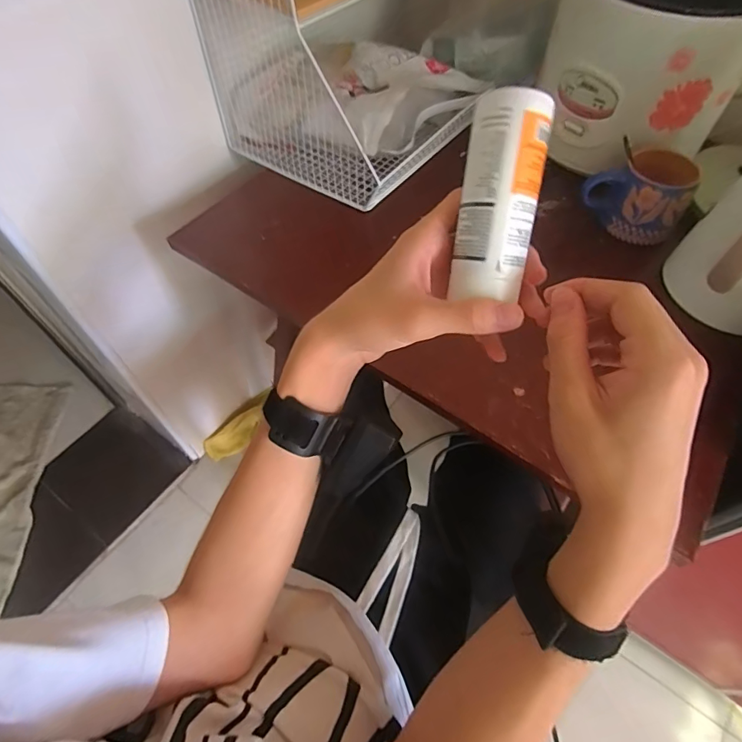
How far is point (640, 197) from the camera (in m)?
0.543
